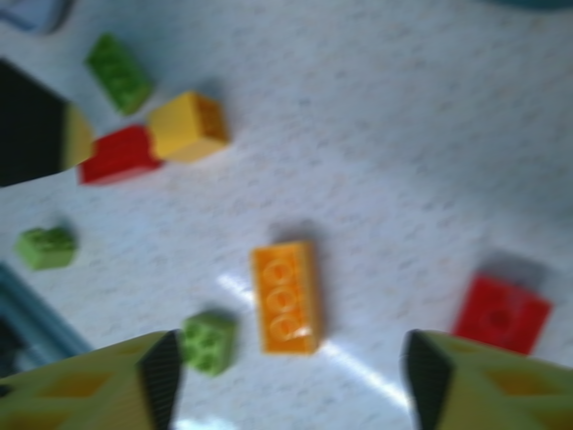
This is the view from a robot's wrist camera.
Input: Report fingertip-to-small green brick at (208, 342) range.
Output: Approximately 15.0 centimetres
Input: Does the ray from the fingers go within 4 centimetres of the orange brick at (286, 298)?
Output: Nope
